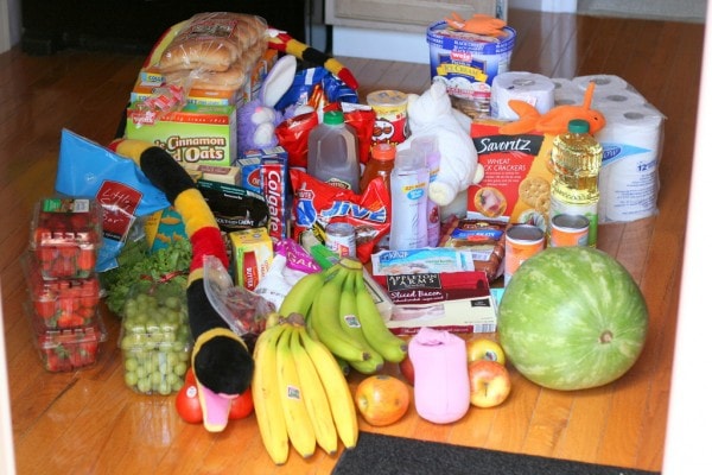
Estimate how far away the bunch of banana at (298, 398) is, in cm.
211.9
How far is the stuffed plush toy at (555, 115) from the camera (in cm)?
287.3
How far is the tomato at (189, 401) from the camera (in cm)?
220.3
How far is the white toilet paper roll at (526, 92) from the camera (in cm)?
297.1
